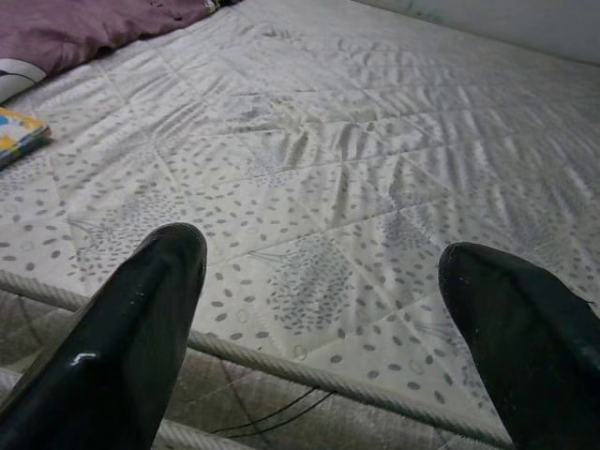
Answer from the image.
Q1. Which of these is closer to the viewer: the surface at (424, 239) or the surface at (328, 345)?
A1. The surface at (328, 345).

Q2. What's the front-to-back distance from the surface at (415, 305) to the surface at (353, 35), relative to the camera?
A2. Around 23.8 inches.

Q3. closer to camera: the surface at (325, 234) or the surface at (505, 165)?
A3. The surface at (325, 234).

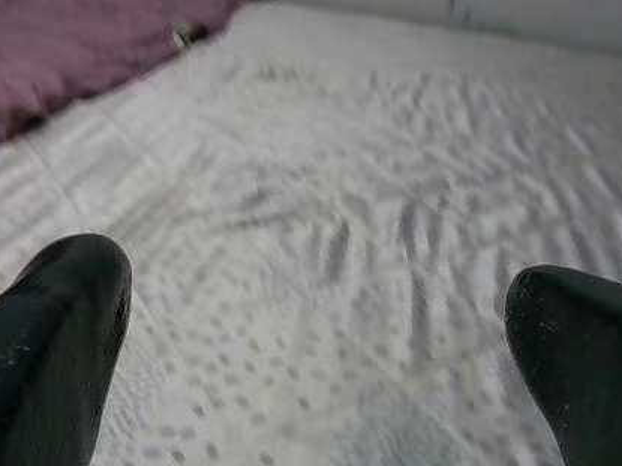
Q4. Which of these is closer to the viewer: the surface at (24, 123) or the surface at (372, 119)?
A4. The surface at (24, 123).

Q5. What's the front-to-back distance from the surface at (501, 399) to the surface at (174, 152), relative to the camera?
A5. Around 9.7 inches.

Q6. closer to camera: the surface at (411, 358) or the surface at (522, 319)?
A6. The surface at (522, 319).

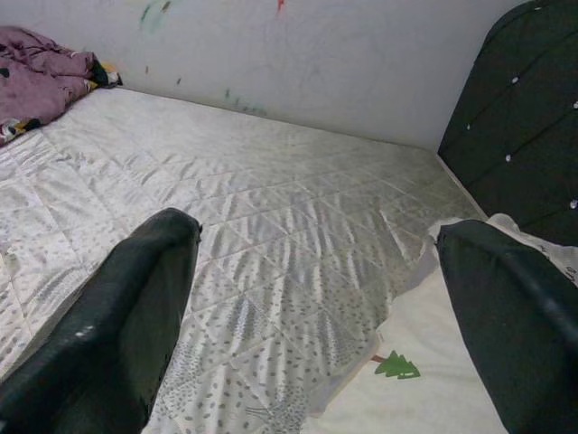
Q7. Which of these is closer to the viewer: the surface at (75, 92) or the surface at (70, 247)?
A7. The surface at (70, 247).

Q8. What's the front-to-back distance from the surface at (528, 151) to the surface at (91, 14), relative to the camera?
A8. Around 12.9 inches.

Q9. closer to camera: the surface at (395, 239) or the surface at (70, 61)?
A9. The surface at (395, 239).

